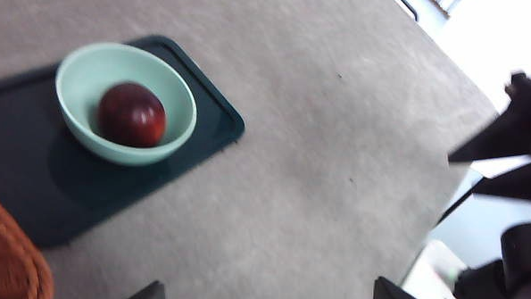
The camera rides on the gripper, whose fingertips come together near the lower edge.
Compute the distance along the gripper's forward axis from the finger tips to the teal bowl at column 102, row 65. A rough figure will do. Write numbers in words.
twelve inches
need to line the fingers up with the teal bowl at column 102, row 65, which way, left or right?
left
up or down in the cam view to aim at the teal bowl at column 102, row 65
up
